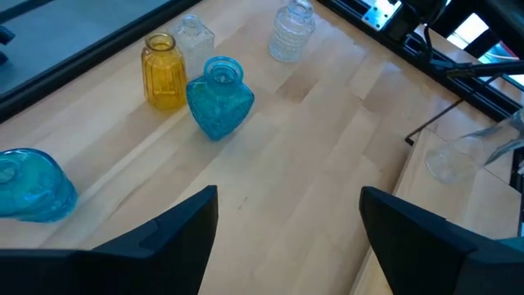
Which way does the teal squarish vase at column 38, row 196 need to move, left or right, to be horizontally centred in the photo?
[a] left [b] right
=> b
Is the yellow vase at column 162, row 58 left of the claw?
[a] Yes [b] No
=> a
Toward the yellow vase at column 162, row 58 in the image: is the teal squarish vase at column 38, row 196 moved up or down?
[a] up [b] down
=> a
